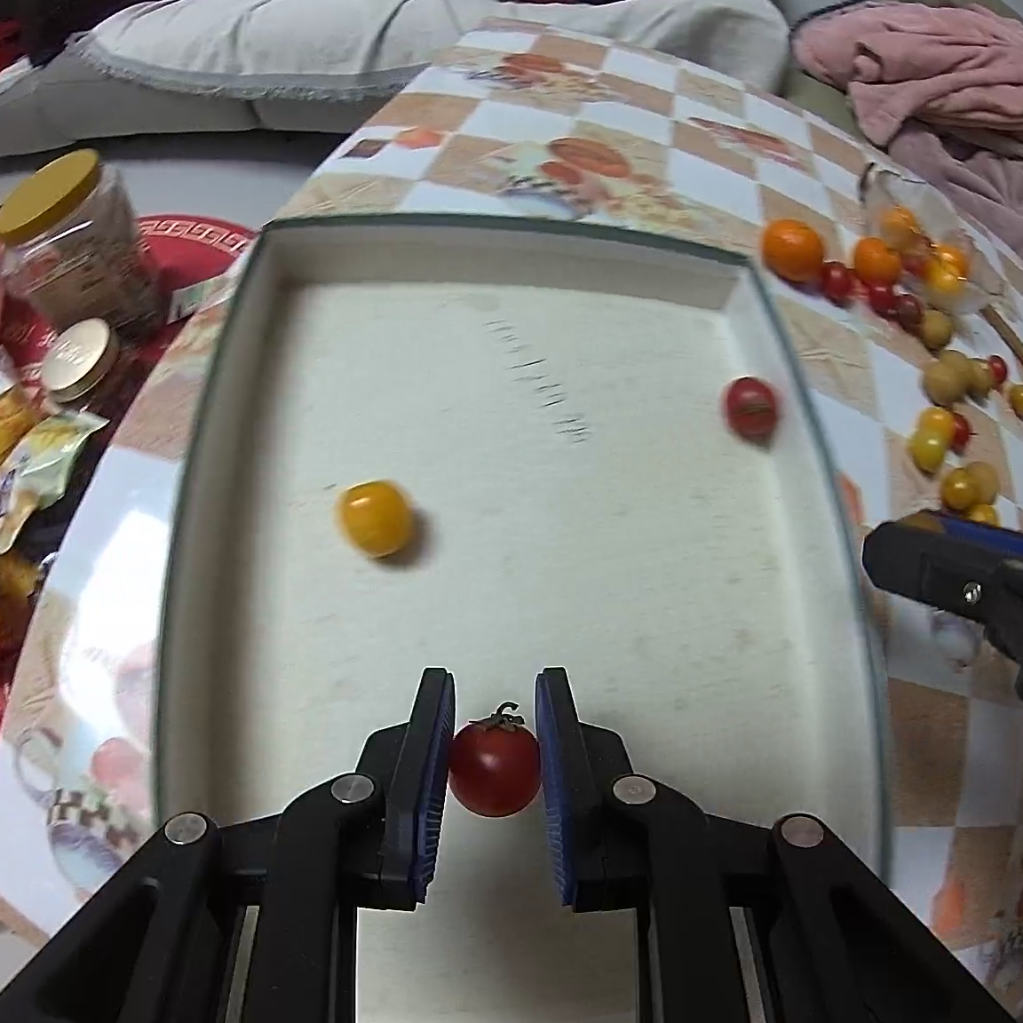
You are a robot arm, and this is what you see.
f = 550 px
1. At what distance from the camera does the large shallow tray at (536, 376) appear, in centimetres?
20.0 cm
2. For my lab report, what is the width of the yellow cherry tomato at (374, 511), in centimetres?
2.0 cm
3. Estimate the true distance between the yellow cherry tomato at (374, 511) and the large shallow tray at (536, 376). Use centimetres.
8.7 cm
